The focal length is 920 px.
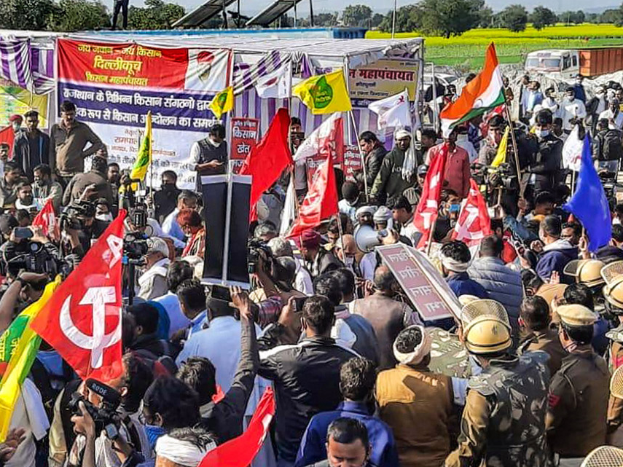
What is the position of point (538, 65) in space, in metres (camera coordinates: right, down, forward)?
(7.66, -5.66, 31.27)

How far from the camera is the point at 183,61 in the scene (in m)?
14.0

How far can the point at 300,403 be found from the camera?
4.67m

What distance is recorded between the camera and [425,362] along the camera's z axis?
14.9 feet

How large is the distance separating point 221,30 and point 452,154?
388 inches

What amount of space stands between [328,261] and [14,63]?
993 centimetres

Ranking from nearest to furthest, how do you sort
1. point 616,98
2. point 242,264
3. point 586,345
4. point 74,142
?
point 586,345, point 242,264, point 74,142, point 616,98

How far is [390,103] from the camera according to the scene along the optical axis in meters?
13.6

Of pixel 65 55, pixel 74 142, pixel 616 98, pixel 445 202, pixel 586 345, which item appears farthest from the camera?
pixel 616 98

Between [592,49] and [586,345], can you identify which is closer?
[586,345]

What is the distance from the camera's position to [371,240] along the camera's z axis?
799 centimetres

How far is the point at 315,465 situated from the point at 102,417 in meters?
0.92

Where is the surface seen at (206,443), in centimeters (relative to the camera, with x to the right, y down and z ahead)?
(-41, 81, 360)

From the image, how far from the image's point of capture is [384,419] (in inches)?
178

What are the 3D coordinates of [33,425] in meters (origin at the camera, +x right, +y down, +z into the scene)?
(-1.36, 0.94, 4.49)

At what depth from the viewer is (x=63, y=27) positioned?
27.9m

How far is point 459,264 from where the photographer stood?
20.8 ft

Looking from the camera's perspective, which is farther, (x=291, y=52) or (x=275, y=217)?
(x=291, y=52)

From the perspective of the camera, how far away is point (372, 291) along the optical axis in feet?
22.4

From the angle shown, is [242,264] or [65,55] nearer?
[242,264]

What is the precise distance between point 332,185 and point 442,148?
104cm

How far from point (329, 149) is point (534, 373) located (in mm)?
4214

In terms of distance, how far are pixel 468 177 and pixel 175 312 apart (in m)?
5.93
